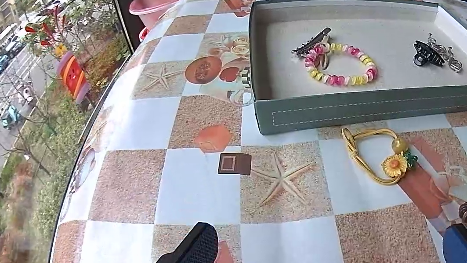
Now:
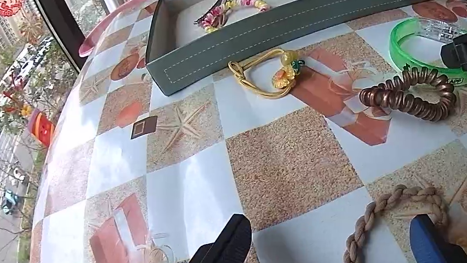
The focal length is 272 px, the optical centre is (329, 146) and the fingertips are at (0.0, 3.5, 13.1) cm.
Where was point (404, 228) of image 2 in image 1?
out of view
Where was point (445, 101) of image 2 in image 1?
out of view
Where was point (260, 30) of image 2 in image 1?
[376, 104]
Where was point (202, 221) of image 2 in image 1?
out of view
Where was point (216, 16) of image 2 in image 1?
[318, 55]
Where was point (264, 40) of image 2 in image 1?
[375, 113]
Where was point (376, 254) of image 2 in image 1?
out of view
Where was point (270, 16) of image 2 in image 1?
[387, 95]
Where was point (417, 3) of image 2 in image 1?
out of view
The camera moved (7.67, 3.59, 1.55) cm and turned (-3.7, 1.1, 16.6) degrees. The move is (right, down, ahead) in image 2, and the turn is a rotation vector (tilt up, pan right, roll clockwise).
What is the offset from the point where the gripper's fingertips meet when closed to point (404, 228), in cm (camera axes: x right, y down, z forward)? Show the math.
In image 1: out of view, so can't triangulate
Depth by eye ≈ 12.1 cm
Right of the camera ≈ 3.5 cm
Down from the camera ≈ 3.8 cm
Offset = (right, down, depth) - fingertips = (3.5, 3.8, 12.1) - (0.0, 3.5, 13.1) = (3.5, 0.3, -1.0) cm
Between the fingers? maybe
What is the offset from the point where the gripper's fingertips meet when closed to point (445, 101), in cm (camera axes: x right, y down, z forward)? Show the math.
In image 1: out of view, so can't triangulate
Depth by eye ≈ 15.3 cm
Right of the camera ≈ 7.0 cm
Down from the camera ≈ -2.8 cm
Offset = (right, down, depth) - fingertips = (7.0, -2.8, 15.3) - (0.0, 3.5, 13.1) = (7.0, -6.3, 2.2) cm
Between the fingers? no
